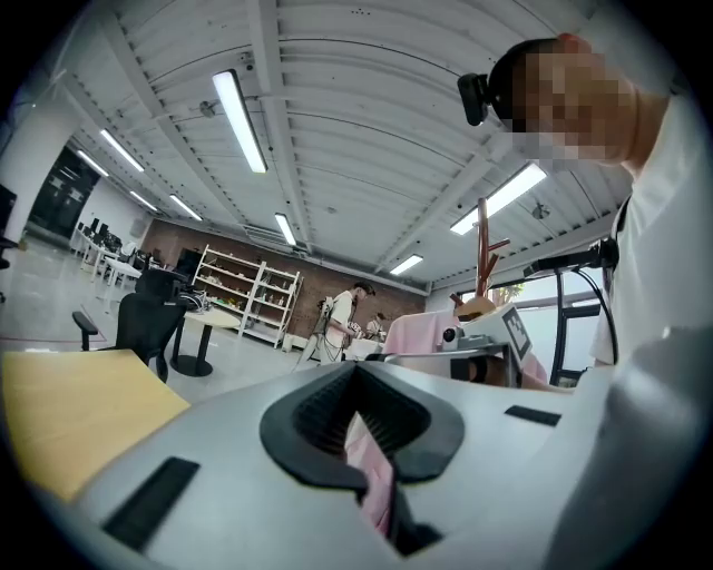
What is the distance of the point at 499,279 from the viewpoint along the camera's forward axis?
3.04 meters

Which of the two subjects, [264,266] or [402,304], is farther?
[402,304]

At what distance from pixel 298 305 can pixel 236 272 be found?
6.810 ft

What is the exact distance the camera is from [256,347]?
3.41 meters

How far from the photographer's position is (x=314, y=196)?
2.55 metres

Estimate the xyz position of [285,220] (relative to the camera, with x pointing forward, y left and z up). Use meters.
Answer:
(2.771, 1.304, 1.111)

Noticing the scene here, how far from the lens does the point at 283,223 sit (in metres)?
2.86

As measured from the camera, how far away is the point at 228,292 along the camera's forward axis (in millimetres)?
4165

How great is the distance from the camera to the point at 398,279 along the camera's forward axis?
497.7cm

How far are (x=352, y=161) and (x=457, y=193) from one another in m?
1.24

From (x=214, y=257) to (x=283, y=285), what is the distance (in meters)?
2.47

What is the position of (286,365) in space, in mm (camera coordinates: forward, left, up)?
(3063, 1456, -1672)

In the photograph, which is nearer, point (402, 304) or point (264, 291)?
point (264, 291)

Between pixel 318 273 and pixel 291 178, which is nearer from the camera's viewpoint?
pixel 291 178

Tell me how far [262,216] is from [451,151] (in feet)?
13.14

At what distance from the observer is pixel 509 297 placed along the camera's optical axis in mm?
2883

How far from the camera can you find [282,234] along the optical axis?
4120 mm

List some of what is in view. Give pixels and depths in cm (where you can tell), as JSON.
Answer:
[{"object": "red-brown coat rack", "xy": [485, 239], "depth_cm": 45.4}, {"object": "garment", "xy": [418, 335]}]
